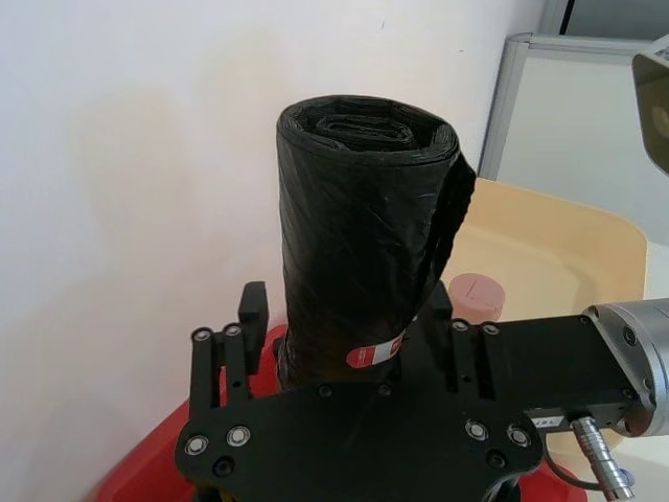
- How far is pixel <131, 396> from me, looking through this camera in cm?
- About 24.2 centimetres
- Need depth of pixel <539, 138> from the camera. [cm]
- About 72.3 centimetres
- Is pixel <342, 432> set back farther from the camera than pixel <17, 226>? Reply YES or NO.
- NO
